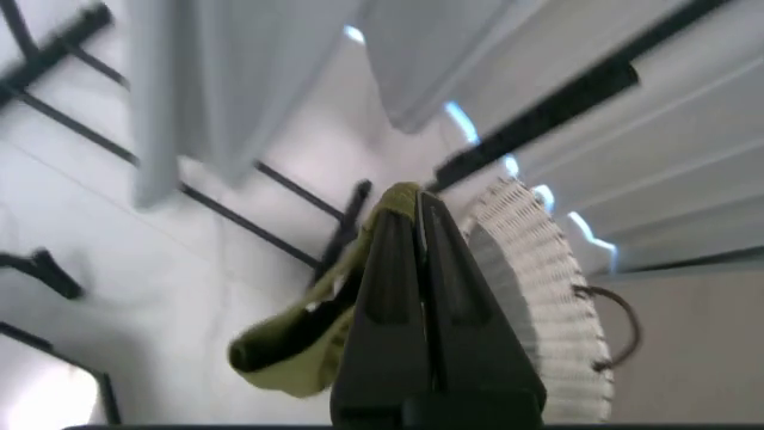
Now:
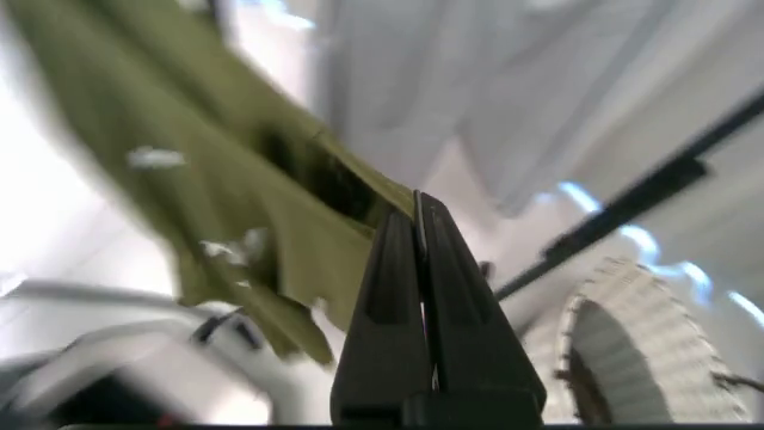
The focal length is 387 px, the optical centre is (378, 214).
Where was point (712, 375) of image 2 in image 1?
[571, 287]
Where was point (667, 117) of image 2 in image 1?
[550, 37]
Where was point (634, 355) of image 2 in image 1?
[507, 271]
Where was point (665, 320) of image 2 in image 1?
[539, 239]
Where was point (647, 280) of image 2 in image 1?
[529, 200]
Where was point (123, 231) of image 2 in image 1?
out of view
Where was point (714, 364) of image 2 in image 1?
[575, 277]
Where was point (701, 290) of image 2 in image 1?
[548, 208]
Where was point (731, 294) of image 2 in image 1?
[570, 212]
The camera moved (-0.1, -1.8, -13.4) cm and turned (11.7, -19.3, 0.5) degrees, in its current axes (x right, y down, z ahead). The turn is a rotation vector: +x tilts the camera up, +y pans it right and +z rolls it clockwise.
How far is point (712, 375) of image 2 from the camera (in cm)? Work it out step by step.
In image 1: (571, 287)
Lens distortion: too large to triangulate
Depth ≈ 63.0 cm
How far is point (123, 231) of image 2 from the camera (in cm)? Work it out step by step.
In image 1: out of view, so can't triangulate
Depth ≈ 100.6 cm
